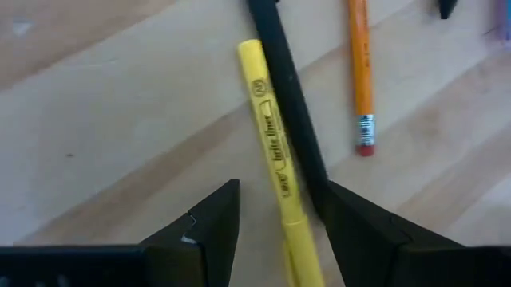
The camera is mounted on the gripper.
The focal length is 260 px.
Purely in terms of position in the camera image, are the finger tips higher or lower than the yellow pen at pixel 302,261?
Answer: The finger tips are higher in the camera image.
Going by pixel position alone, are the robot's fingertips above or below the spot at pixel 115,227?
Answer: The robot's fingertips appear above the spot at pixel 115,227 in the image.
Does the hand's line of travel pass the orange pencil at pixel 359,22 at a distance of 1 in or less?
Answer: No
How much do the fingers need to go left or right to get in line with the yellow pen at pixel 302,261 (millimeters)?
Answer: It comes to 11 mm right.
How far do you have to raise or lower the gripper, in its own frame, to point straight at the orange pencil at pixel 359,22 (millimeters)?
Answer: Move the gripper 68 mm up.
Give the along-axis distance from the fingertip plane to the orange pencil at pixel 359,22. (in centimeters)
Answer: 3 cm along the approach axis.
